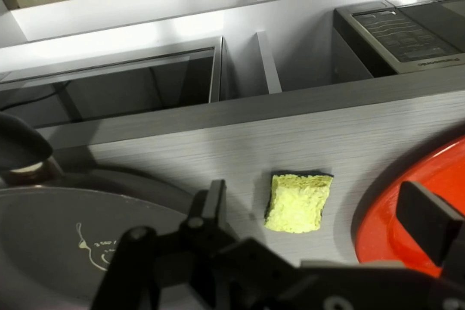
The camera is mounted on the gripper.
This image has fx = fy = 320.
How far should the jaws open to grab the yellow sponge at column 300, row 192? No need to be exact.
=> 5 cm
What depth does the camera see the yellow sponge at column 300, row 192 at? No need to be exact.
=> 27 cm
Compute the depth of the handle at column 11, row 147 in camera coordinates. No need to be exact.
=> 19 cm
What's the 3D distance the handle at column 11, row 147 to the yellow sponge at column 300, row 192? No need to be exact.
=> 21 cm
